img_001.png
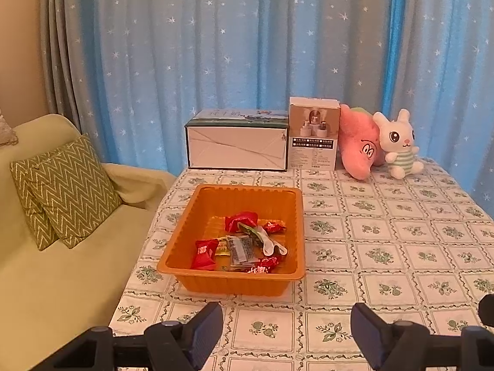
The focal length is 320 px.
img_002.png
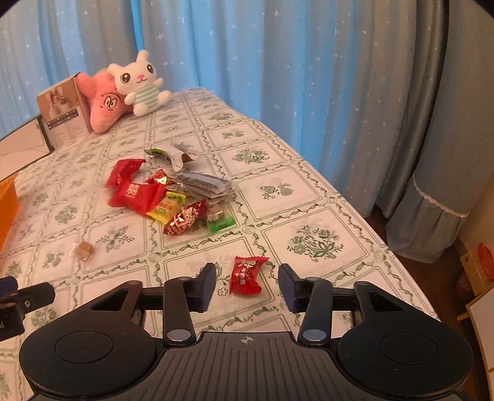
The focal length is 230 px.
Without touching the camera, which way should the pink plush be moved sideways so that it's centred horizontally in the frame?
right
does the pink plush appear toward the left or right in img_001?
right
